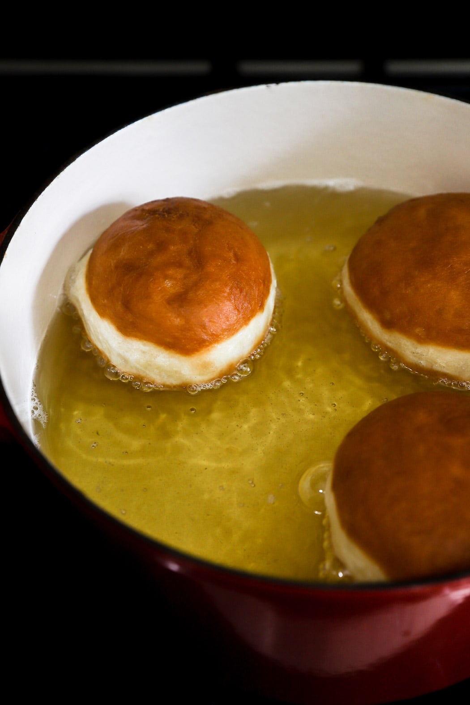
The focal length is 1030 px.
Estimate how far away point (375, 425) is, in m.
0.395
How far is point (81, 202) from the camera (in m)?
0.476
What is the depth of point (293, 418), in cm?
44.5
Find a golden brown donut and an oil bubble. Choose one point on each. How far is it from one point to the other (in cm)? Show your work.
Golden brown donut: at (175, 292), depth ≈ 43.2 cm
Oil bubble: at (314, 487), depth ≈ 42.1 cm
Offset in the image plane ≈ 9.9 cm
Depth offset = 43.2 - 42.1 = 1.1 cm
Straight-line distance = sqrt(offset in the image plane^2 + depth offset^2) = sqrt(9.9^2 + 1.1^2) = 10.0 cm
